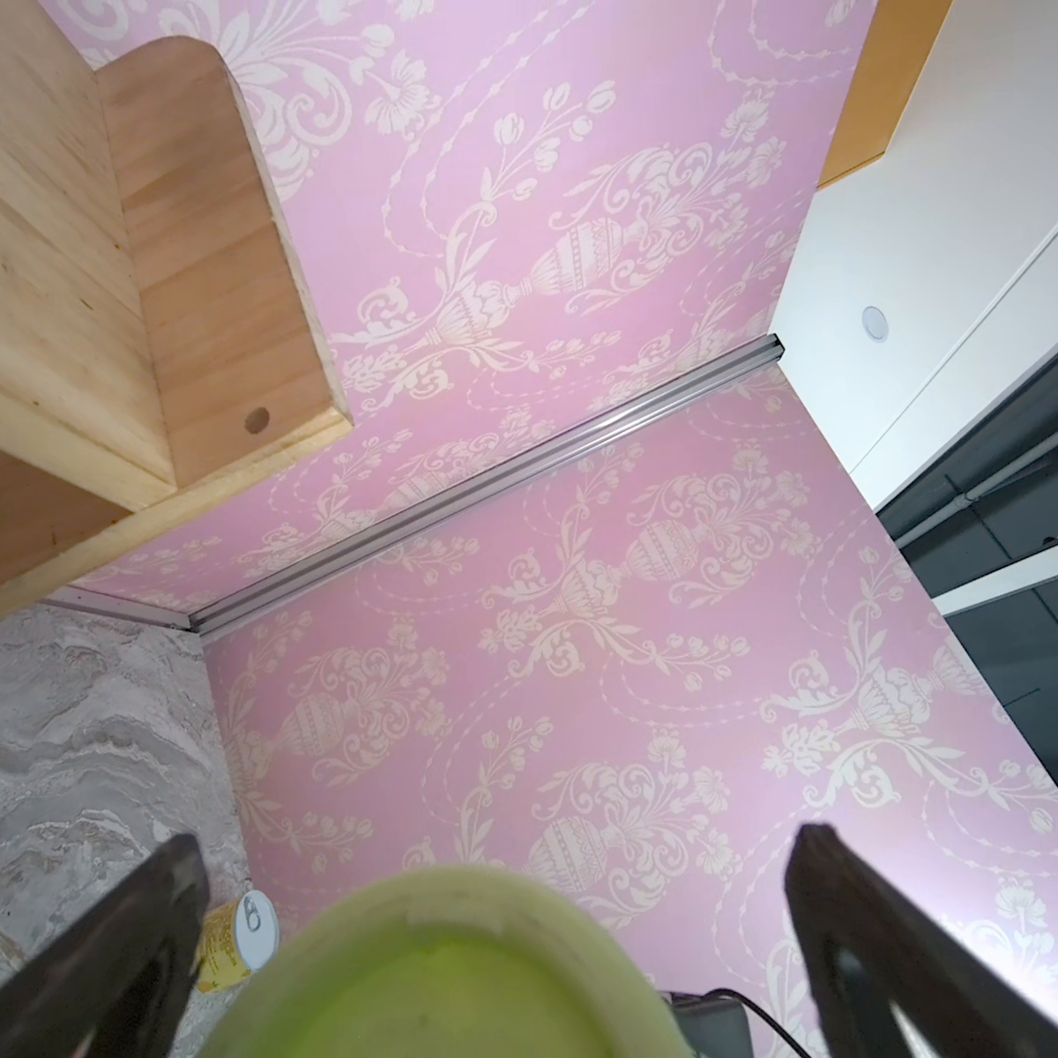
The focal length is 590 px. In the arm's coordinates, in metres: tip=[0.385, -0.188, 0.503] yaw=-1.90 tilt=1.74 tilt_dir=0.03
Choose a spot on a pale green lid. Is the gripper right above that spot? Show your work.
Pale green lid: pixel (440, 972)
Going straight down, the gripper lands at: (478, 866)
Offset right in the picture ≈ 0.004 m
Offset up in the picture ≈ -0.011 m
Picture right, in the arm's axes = (cos(yaw), sin(yaw)) = (cos(-1.90), sin(-1.90)) = (-0.323, -0.946)
Picture up, in the arm's axes = (-sin(yaw), cos(yaw)) = (0.946, -0.323)
Move = offset right · picture right + offset up · picture up = 0.004 · (-0.323, -0.946) + (-0.011) · (0.946, -0.323) = (-0.012, 0.000) m
Target = tip + move = (0.385, -0.188) + (-0.012, 0.000) = (0.373, -0.188) m
Distance to move = √((-0.012)² + 0.000²) = 0.012 m
Lined up (within 0.02 m)? 0.012 < 0.02, so yes
